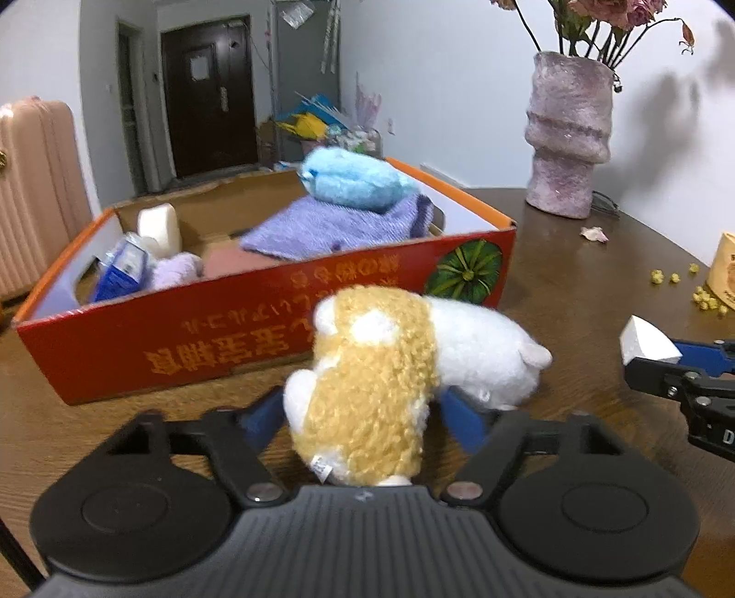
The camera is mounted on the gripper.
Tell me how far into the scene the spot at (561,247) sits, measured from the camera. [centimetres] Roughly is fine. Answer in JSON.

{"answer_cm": 35}

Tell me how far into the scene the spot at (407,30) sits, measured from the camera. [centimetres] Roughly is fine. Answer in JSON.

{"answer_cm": 117}

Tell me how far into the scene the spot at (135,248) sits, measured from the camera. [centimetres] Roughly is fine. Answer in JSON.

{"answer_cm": 22}

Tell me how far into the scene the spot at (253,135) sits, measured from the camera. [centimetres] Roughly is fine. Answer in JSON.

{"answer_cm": 399}

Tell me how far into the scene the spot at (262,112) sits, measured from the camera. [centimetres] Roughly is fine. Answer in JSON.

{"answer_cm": 383}

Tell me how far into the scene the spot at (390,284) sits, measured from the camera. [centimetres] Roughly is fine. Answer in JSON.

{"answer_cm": 20}

